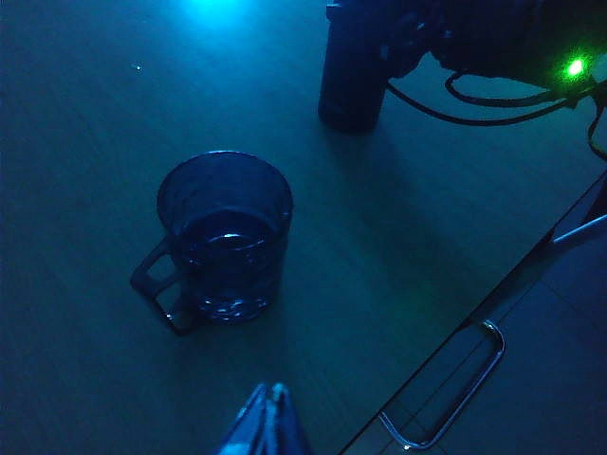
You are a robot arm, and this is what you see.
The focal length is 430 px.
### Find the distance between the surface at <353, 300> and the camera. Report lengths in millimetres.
327 millimetres from the camera.

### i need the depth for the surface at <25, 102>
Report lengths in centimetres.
It's roughly 41.9 centimetres from the lens.

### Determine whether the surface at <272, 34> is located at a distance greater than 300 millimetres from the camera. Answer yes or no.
Yes.

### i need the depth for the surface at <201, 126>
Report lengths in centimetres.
42.7 centimetres from the camera.

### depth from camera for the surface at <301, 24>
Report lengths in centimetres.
The surface at <301, 24> sits about 55.9 centimetres away.

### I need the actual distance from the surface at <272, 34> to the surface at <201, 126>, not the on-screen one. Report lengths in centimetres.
About 18.8 centimetres.

